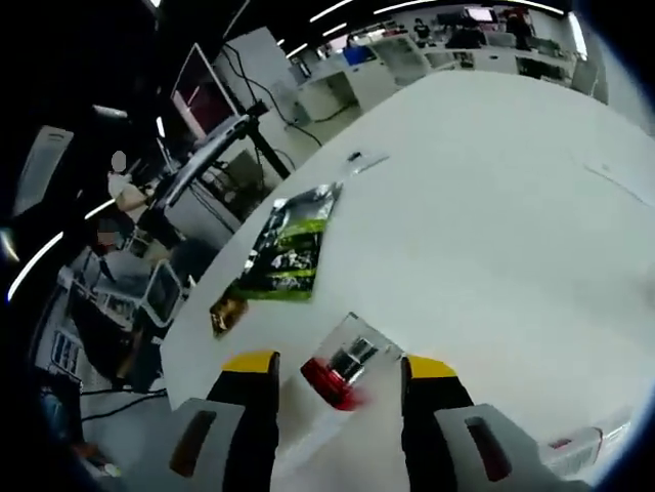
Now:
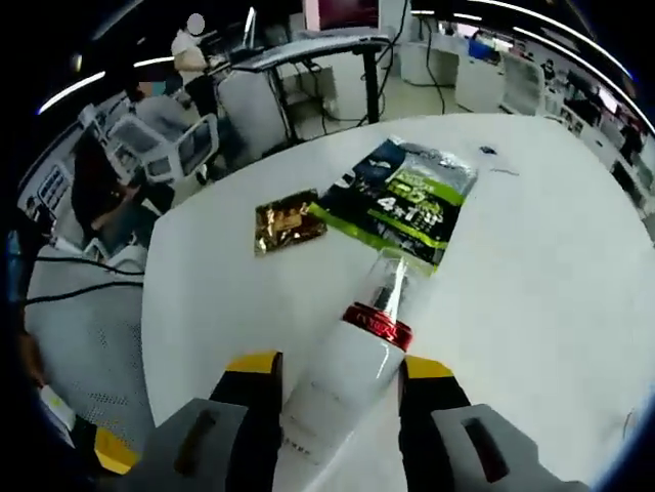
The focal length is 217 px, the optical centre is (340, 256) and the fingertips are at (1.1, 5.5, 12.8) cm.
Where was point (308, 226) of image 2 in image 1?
[239, 305]
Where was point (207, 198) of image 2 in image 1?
[184, 315]
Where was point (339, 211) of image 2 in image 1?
[250, 286]
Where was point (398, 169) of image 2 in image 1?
[281, 229]
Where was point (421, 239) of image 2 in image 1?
[300, 275]
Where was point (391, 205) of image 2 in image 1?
[279, 261]
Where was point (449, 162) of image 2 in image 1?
[320, 193]
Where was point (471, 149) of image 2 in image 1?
[341, 165]
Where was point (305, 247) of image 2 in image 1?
[241, 320]
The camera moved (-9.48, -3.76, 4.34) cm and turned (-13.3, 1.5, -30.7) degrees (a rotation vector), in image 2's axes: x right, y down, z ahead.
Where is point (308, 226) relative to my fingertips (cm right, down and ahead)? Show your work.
Same point in image 1: (239, 305)
Lens distortion: too large to triangulate
Estimated depth ≈ 17.6 cm
Right of the camera = (x - centre x) × depth / focal length = (308 - 340) × 17.6 / 217 = -2.6 cm
Down from the camera = (y - centre y) × depth / focal length = (226 - 256) × 17.6 / 217 = -2.4 cm
From the fingertips = (right, down, depth) - fingertips = (-2.6, -2.4, 17.6) - (1.1, 5.5, 12.8) = (-3.7, -7.9, 4.8) cm
Would the fingertips close on that exact spot? no
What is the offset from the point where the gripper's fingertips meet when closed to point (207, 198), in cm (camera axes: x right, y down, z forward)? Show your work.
Same point in image 1: (184, 315)
Lens distortion: too large to triangulate
Estimated depth ≈ 22.3 cm
Right of the camera ≈ -16.4 cm
Down from the camera ≈ -7.2 cm
From the fingertips = (right, down, depth) - fingertips = (-16.4, -7.2, 22.3) - (1.1, 5.5, 12.8) = (-17.5, -12.7, 9.5) cm
Would the fingertips close on that exact spot? no
